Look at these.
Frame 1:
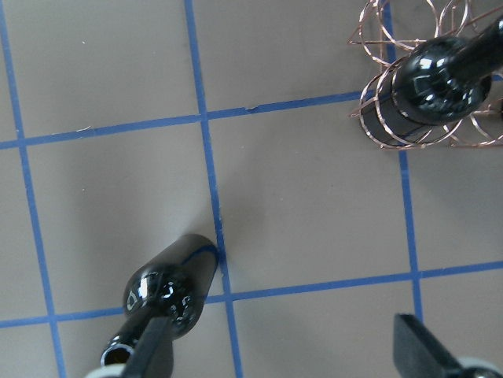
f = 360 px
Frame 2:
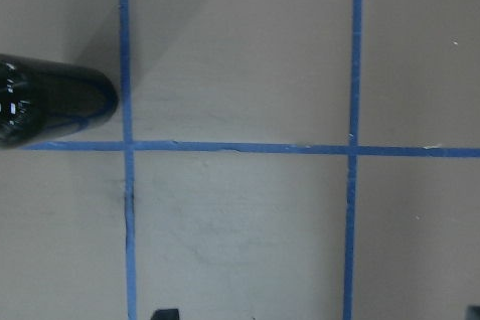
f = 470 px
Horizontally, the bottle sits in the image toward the left.
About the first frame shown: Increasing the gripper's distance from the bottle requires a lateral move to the left.
